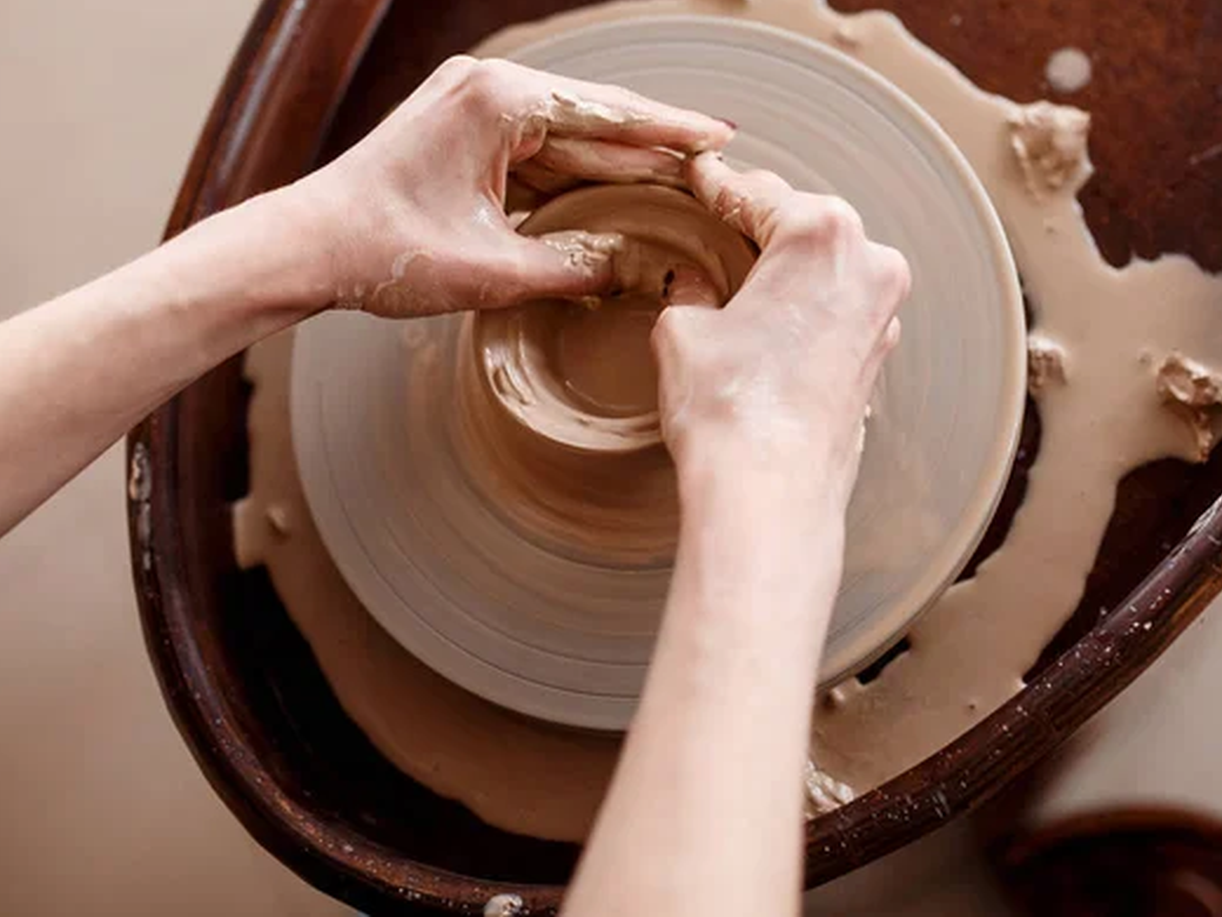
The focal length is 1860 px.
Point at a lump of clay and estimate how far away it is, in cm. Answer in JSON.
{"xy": [591, 379], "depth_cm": 76.2}
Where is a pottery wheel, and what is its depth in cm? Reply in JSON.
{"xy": [616, 588], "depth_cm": 75.7}
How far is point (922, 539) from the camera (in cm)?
74.7
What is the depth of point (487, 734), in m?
0.804
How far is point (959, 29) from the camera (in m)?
0.853
